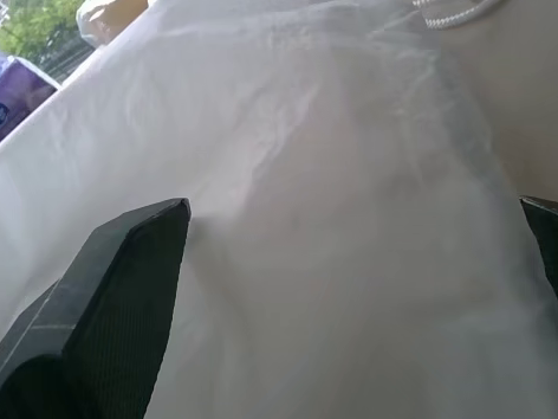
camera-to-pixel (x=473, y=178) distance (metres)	0.089
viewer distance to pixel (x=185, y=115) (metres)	0.120
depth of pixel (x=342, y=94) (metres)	0.110
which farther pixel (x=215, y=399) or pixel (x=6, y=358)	pixel (x=215, y=399)
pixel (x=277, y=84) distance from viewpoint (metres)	0.117
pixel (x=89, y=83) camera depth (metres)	0.127
